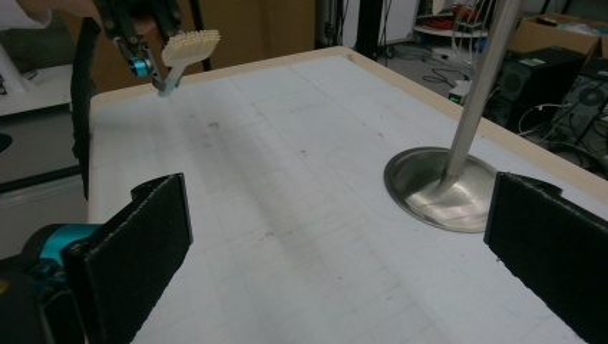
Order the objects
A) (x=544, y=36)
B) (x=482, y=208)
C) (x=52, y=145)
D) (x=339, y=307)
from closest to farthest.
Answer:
(x=339, y=307) → (x=482, y=208) → (x=52, y=145) → (x=544, y=36)

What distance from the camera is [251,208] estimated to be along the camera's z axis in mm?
343

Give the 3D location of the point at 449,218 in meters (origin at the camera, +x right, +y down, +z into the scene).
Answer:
(0.151, 0.049, 0.323)

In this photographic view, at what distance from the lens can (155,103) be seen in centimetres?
54.3

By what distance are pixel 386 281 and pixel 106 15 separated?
1.162ft

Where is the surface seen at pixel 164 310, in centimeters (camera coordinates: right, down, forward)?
(-11.6, 11.5, 25.6)

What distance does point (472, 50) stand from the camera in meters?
2.501

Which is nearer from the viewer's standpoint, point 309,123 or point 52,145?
point 309,123

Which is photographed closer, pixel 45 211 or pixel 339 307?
pixel 339 307

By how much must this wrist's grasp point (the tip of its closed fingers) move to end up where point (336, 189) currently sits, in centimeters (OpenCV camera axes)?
(2.8, 1.5, 25.2)

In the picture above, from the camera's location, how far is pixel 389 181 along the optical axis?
37.0cm

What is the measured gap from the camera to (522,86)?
139.6 centimetres

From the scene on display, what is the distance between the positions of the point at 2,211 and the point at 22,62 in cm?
148.1

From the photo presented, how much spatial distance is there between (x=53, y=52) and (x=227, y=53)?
4.449ft

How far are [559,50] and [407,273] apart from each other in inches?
71.26

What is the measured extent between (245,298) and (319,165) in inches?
7.58

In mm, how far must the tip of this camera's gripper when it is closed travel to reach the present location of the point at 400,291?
195

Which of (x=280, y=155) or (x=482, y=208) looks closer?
(x=482, y=208)

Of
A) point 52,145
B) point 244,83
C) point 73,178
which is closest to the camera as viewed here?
point 244,83

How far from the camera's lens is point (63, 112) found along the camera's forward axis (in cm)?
180.1

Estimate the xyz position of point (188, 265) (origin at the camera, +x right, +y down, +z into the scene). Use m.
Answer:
(-0.107, 0.088, 0.288)

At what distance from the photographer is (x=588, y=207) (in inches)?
13.25

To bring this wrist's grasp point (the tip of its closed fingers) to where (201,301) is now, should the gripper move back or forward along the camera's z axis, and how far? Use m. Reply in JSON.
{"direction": "forward", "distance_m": 0.149}

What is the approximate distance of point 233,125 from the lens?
482mm

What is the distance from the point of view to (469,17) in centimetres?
242.7

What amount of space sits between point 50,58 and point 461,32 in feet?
10.099

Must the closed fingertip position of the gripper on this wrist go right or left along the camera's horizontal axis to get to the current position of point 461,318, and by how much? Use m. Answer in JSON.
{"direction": "right", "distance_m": 0.115}
